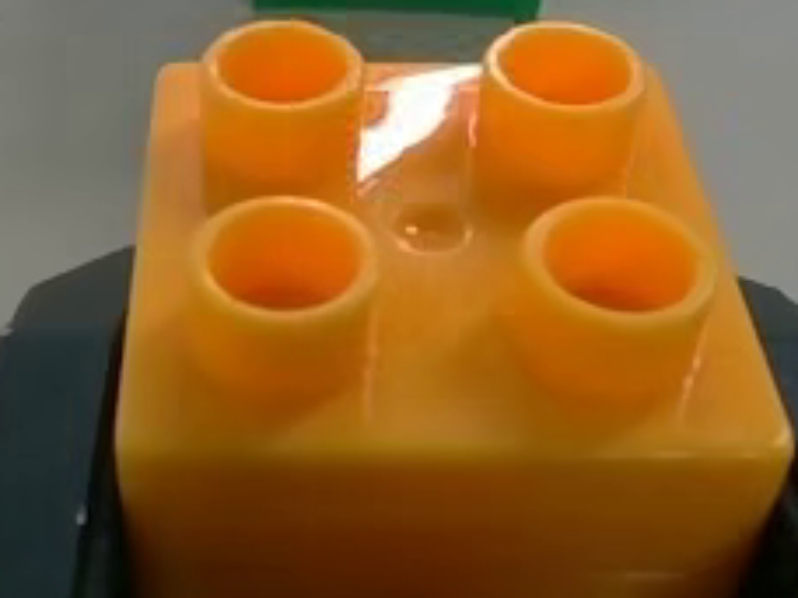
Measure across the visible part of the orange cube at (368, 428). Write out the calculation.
Actual size ≈ 3.2 cm
Endpoints: (117, 428), (785, 428)
Size in the image = 785 − 117 = 668 px
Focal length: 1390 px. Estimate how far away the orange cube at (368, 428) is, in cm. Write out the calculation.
Distance = focal length × actual size ÷ size in the image = 1390 × 3.2 ÷ 668 = 6.7 cm
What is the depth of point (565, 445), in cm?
6.5
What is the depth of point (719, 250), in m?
0.078
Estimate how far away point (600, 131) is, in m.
0.078
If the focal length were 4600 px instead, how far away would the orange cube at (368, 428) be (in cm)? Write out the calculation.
Distance = focal length × actual size ÷ size in the image = 4600 × 3.2 ÷ 668 = 22.0 cm
